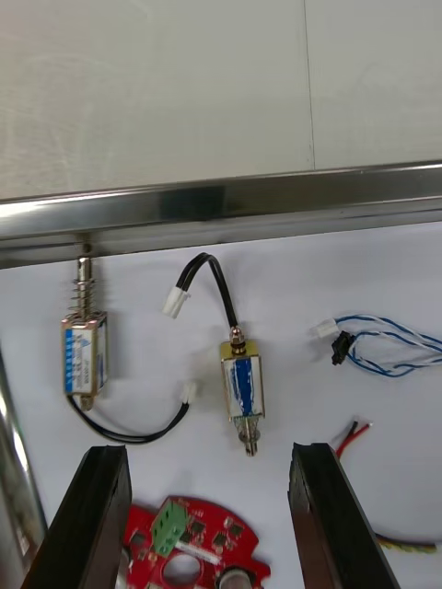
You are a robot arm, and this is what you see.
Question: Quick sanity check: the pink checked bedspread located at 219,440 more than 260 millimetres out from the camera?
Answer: not found

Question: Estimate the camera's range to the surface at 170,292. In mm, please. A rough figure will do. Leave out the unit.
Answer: 142

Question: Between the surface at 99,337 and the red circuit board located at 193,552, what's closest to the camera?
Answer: surface at 99,337

